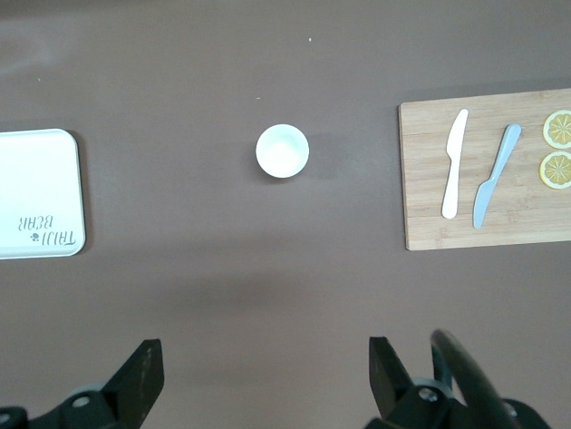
How far does the camera sit from point (34, 113)? I need it in m.
around 0.61 m
Tell me the distance from the viewpoint to point (422, 319). I need it in m.
around 0.58 m
Is point (401, 417) farther from the camera than point (561, 374), or is it the other way around?
point (561, 374)
i need the depth for point (256, 62)
I need it in m.
around 0.58 m
